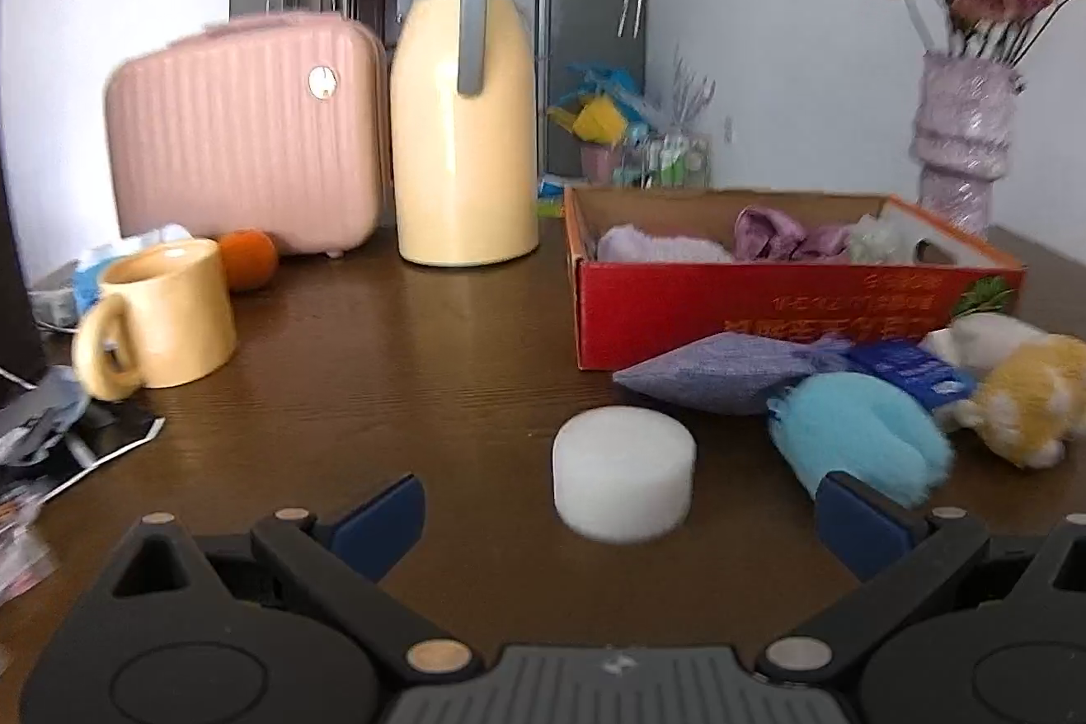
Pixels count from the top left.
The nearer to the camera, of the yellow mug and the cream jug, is the yellow mug.
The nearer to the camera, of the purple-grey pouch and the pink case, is the purple-grey pouch.
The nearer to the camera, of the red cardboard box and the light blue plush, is the light blue plush.
